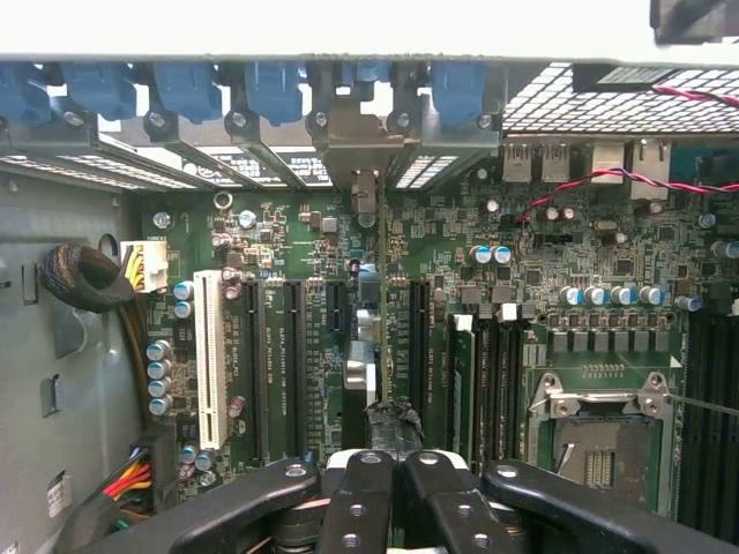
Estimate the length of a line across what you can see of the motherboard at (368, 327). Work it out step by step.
Physical size ≈ 27.3 cm
Edge pixels: (149, 320), (686, 339)
Size in pixels = sqrt((686 - 149)^2 + (339 - 320)^2) = 537 px
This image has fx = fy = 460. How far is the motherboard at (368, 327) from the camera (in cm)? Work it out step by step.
Depth = focal length * physical size / size in pixels = 460 * 27.3 / 537 = 23.4 cm
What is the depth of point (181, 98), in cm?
10.0
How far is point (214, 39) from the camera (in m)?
0.07
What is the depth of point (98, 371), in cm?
19.8
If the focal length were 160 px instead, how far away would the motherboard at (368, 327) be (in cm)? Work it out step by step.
Depth = focal length * physical size / size in pixels = 160 * 27.3 / 537 = 8.1 cm
